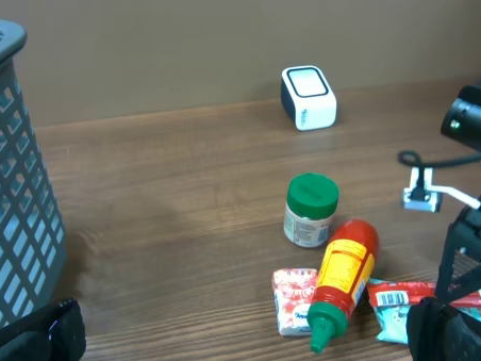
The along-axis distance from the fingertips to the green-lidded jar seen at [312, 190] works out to 33 cm.
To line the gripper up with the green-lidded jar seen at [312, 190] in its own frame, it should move 8 cm right and 12 cm down.
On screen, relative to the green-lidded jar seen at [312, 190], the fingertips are lower.
